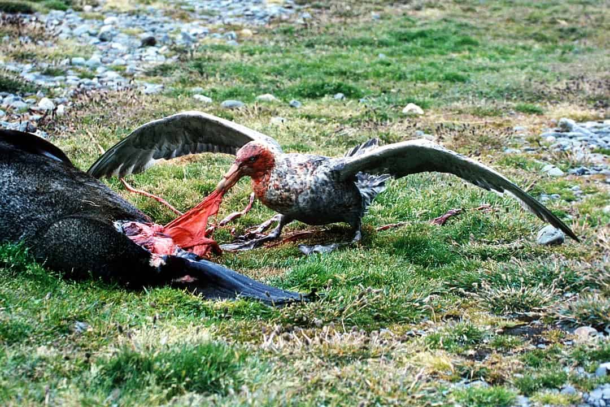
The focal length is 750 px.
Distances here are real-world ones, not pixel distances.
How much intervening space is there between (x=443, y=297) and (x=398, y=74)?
8.97m

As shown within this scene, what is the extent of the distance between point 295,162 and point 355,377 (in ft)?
9.40

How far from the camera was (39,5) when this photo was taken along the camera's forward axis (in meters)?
17.4

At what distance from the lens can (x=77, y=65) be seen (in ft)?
43.1

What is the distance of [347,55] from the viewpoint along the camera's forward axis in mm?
15398

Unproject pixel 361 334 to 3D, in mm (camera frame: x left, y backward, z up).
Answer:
(-380, -5004, -879)

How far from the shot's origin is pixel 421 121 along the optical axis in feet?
38.3

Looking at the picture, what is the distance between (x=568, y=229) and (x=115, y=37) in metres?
11.7

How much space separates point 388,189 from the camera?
8.57 meters

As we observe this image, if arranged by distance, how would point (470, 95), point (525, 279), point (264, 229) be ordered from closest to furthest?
point (525, 279) < point (264, 229) < point (470, 95)

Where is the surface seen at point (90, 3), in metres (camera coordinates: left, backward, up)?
(5.26, -18.34, 4.91)

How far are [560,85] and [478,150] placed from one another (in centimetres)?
488

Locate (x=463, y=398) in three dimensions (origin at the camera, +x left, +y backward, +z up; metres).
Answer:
(-0.91, -4.32, -1.12)

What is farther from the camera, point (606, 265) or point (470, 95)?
point (470, 95)

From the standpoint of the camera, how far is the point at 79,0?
722 inches

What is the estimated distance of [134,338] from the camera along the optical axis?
4414mm

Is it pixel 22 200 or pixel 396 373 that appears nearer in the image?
pixel 396 373

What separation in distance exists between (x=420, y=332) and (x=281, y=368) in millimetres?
1395

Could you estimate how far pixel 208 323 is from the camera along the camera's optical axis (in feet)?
16.6

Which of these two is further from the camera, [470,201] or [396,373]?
[470,201]

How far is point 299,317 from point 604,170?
5880 millimetres

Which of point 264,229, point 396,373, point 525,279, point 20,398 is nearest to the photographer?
point 20,398

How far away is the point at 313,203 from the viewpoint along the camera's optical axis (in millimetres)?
6715
